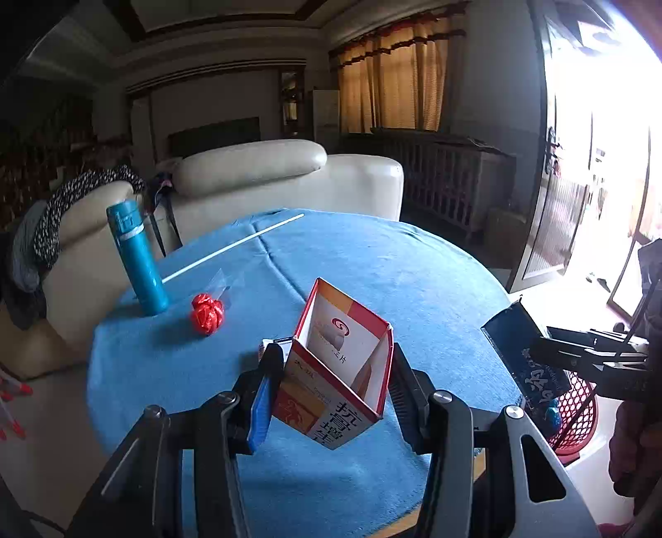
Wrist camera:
I'm trying to figure out if the spot at (416, 157) or the spot at (488, 393) is closer to the camera. Which? the spot at (488, 393)
How much distance separates the camera from the spot at (329, 486)? No need to be exact. Say it as you would aloud. eight inches
I'd like the distance from the camera to the spot at (519, 378). No need to be exact. Say it as you would aloud. six inches
Assess if the spot at (299, 415) is at a larger distance from the camera than the spot at (516, 145). Answer yes or no. no
Compute the depth of the spot at (514, 336) in camera coordinates. No need to be exact. Say it as you would aloud. six inches
Give me the direct distance from the spot at (516, 145) to the spot at (299, 415). No need to be exact. Say it as you would aloud. one hundred two inches
